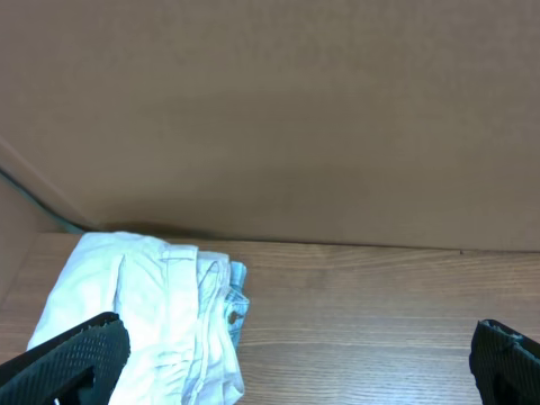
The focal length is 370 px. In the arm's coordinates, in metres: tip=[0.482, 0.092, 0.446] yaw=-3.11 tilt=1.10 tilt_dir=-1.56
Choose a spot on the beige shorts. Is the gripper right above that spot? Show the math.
Beige shorts: at (146, 321)
Going straight down, the gripper lands: below the image
Offset right in the image: about -0.185 m
Offset up in the image: about 0.131 m
Image right, in the arm's axes = (cos(yaw), sin(yaw)) = (cos(-3.11), sin(-3.11)) = (-1.000, -0.032)
Image up, in the arm's axes = (-sin(yaw), cos(yaw)) = (0.032, -1.000)
Move = offset right * image right + offset up * image up = -0.185 * (-1.000, -0.032) + 0.131 * (0.032, -1.000) = (0.189, -0.125) m
Target = tip + move = (0.482, 0.092) + (0.189, -0.125) = (0.671, -0.033) m
Distance to move = sqrt(0.189^2 + (-0.125)^2) = 0.227 m
Lined up (within 0.02 m)? 0.227 >= 0.02, so no
